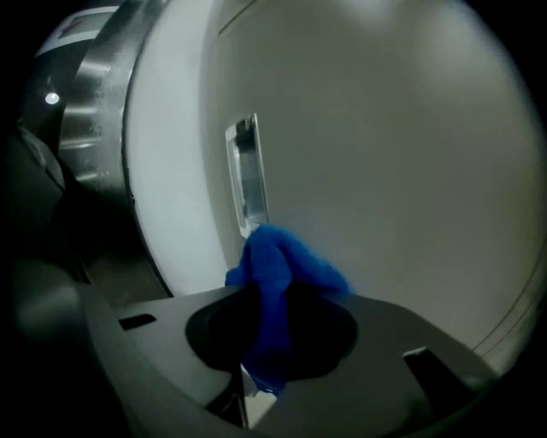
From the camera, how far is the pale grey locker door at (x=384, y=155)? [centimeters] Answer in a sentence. The distance between the lens and the pale grey locker door at (x=384, y=155) is 4.6 cm.
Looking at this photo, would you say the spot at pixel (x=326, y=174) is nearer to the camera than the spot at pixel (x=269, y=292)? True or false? true
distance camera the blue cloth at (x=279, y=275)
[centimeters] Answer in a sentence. The distance from the camera to the blue cloth at (x=279, y=275) is 8.8 cm.
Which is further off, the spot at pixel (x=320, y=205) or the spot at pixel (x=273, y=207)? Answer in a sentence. Between the spot at pixel (x=320, y=205) and the spot at pixel (x=273, y=207), the one lying at greater depth is the spot at pixel (x=273, y=207).
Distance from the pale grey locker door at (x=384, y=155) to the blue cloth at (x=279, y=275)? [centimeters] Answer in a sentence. In the real scene, the blue cloth at (x=279, y=275) and the pale grey locker door at (x=384, y=155) are separated by 9.5 cm, point to point.
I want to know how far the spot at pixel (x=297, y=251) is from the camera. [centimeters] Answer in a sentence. From the lens, the spot at pixel (x=297, y=251) is about 8.9 cm away.
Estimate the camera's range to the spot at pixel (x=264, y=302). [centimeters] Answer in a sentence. The picture puts the spot at pixel (x=264, y=302) at a depth of 8.7 cm.
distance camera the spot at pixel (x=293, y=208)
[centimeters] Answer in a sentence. The range from the camera to the spot at pixel (x=293, y=208) is 8.7 cm.
